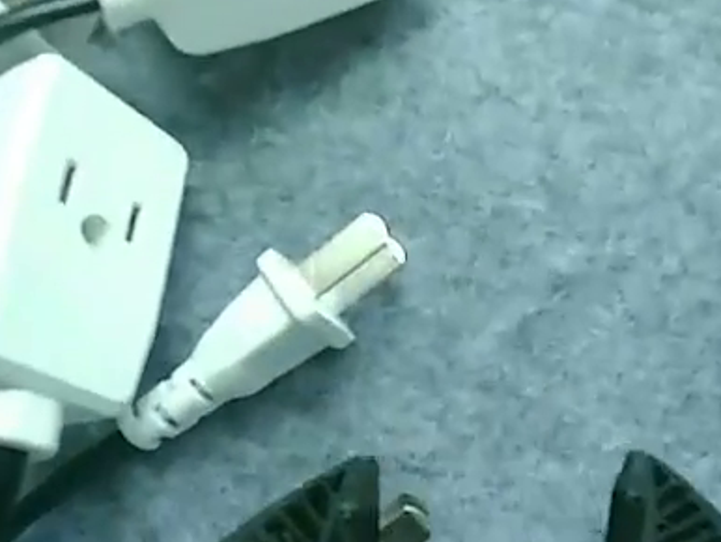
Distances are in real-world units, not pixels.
[INFO] dist point (312, 270) to point (581, 484): 6 cm
[INFO] viewer distance to point (335, 2): 14 cm
[INFO] point (501, 509) depth: 14 cm
[INFO] estimated depth of point (490, 77): 15 cm
